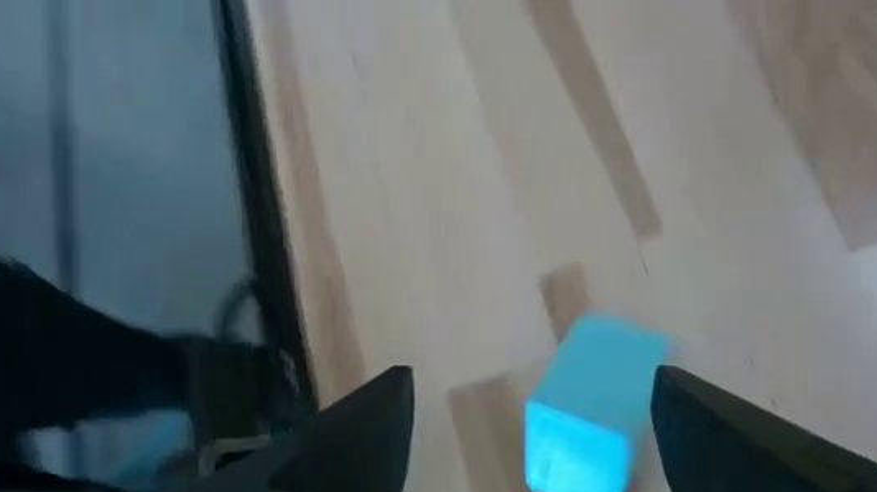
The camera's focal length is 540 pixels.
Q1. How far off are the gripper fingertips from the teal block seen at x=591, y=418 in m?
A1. I'd put it at 0.032 metres.

